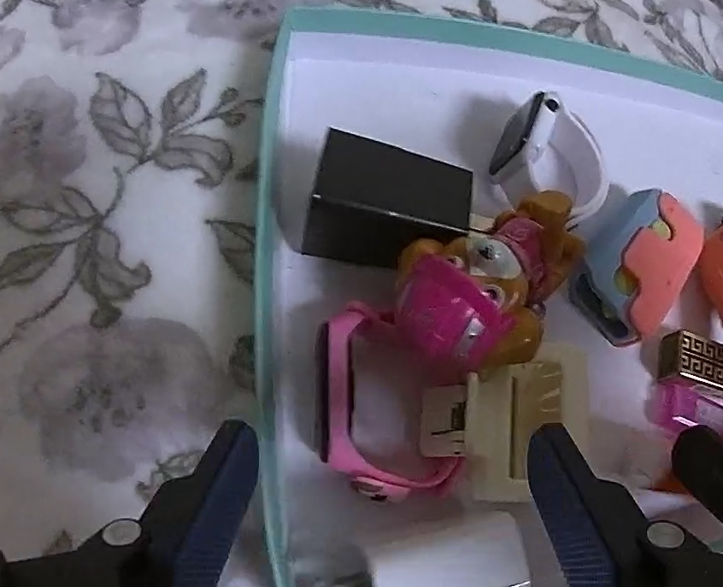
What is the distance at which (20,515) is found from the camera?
0.463ft

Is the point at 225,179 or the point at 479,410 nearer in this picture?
the point at 479,410

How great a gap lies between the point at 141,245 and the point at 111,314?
28mm

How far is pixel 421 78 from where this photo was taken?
222 mm

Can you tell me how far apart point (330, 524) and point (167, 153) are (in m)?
0.150

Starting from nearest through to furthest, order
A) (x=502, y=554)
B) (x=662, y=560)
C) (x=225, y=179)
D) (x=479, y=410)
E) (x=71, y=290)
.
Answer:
(x=662, y=560), (x=502, y=554), (x=479, y=410), (x=71, y=290), (x=225, y=179)

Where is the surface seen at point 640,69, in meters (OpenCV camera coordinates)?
(0.142, -0.115, 0.225)

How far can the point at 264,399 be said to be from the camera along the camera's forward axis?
0.481 ft

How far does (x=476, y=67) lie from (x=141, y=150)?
0.503ft

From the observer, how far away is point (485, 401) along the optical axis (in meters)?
0.147

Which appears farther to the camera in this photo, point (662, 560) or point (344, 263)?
point (344, 263)

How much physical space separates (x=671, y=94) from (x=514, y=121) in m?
0.121

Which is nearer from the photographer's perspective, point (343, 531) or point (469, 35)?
point (343, 531)

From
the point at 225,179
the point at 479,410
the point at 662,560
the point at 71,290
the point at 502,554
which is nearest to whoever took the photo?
the point at 662,560

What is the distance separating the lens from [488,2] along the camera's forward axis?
0.252m

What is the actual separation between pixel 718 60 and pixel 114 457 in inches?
16.50

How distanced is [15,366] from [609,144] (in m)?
0.273

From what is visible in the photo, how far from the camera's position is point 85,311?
0.170 metres

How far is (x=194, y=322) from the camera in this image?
175 mm

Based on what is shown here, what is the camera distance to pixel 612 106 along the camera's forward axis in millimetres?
237

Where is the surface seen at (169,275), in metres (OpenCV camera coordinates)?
(-0.068, -0.006, 0.179)

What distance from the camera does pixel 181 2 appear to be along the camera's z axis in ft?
0.734

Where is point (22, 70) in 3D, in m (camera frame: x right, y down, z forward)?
(-0.166, -0.107, 0.200)
